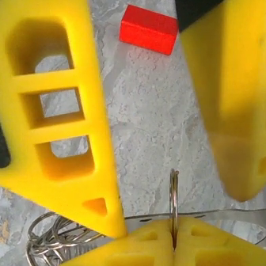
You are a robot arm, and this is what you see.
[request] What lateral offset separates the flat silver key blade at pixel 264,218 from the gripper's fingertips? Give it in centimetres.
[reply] Right: 8.3 centimetres.
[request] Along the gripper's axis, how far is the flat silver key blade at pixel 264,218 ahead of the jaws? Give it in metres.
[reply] 0.139 metres.
